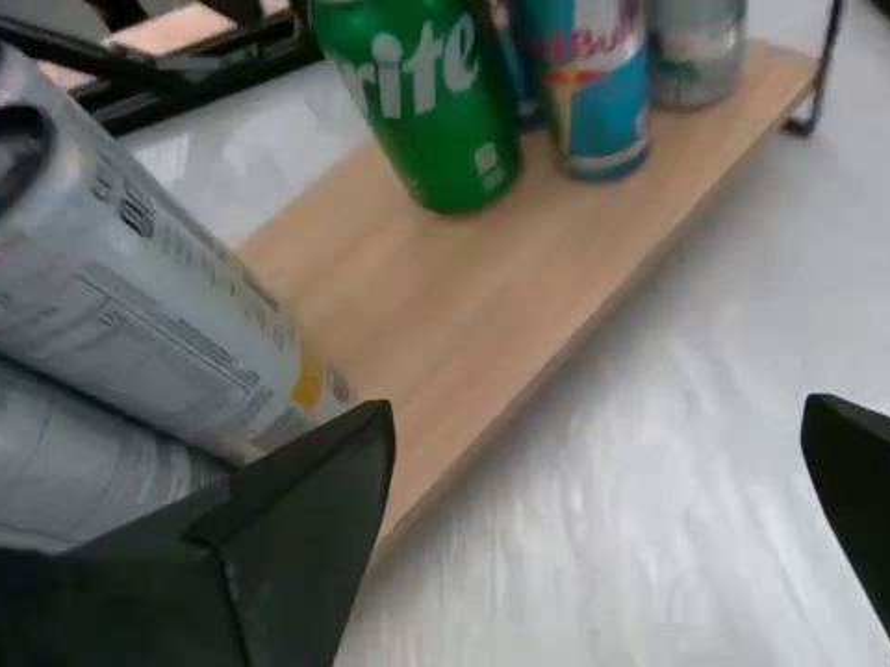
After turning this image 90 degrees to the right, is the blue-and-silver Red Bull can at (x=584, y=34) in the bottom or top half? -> Bottom
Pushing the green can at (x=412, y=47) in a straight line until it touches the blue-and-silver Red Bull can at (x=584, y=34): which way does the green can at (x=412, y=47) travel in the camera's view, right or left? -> Right
